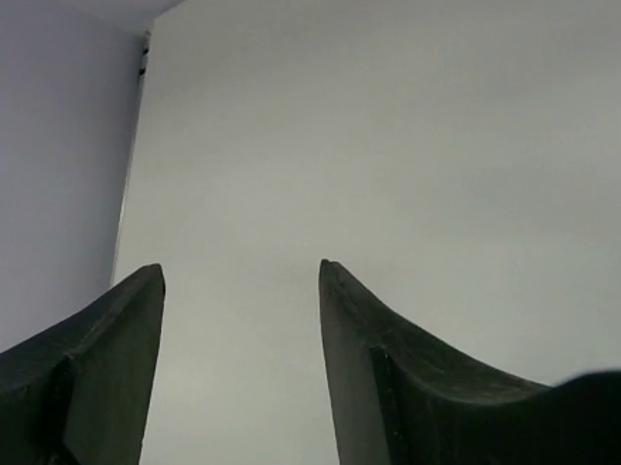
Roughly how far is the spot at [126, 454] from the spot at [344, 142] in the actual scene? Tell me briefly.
Looks like 345 millimetres.
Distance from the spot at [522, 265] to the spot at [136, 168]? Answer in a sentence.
It's about 475 millimetres.
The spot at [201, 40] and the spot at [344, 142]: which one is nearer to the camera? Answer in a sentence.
The spot at [344, 142] is nearer the lens.
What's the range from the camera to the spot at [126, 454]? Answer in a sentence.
It's roughly 107 millimetres from the lens.
